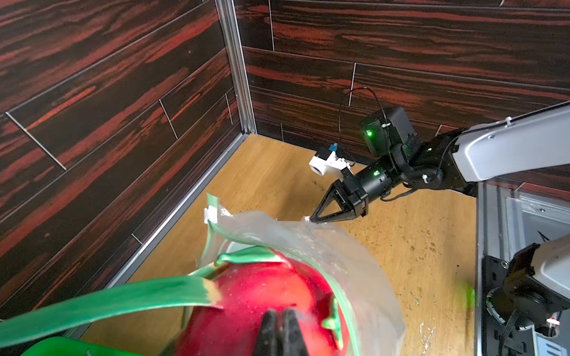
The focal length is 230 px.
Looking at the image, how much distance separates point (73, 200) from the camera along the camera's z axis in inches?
16.23

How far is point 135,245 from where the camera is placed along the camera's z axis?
22.79 inches

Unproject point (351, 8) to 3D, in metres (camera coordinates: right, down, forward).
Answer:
(0.138, -0.335, 0.518)

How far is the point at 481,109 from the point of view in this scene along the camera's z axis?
54.0 cm

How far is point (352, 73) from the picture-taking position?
603 mm

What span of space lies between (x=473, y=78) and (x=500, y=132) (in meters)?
0.291

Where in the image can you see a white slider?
[210,214]

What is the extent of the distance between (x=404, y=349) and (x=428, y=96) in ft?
1.659

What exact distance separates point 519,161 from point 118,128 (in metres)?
0.637

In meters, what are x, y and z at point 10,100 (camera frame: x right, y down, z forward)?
(-0.379, -0.100, 0.309)

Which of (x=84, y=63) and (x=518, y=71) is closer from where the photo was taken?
(x=84, y=63)

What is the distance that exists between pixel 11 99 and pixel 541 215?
104.0cm

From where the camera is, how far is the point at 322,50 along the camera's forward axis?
0.600 m

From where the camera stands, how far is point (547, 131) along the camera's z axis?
0.859 ft

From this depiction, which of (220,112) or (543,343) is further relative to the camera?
(220,112)

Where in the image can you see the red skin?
(250, 302)

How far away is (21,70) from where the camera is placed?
312 millimetres

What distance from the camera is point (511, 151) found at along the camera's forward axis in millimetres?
287
